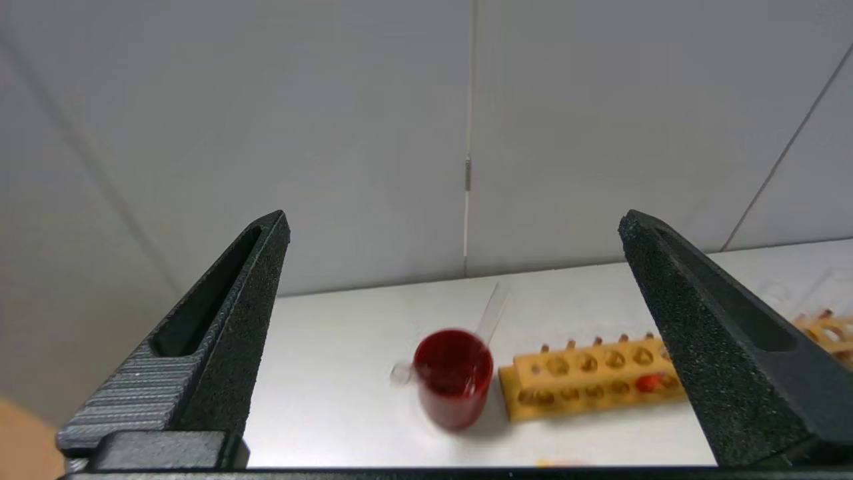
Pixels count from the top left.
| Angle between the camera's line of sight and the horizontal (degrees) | 45 degrees |
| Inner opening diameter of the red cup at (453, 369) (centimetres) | 7.5 cm |
